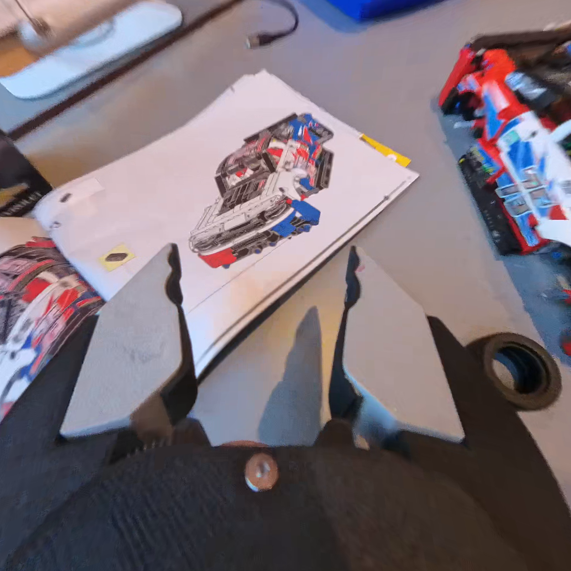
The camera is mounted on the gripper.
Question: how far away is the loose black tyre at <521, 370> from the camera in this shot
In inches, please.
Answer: It's about 7.7 inches away.

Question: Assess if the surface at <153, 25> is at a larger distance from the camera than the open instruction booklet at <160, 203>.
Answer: Yes.

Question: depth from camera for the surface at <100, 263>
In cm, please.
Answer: It's 19.1 centimeters away.

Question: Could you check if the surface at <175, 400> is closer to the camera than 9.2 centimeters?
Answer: Yes.

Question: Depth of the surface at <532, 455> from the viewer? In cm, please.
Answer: That's 6.1 centimeters.

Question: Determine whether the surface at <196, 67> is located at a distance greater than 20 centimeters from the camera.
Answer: Yes.

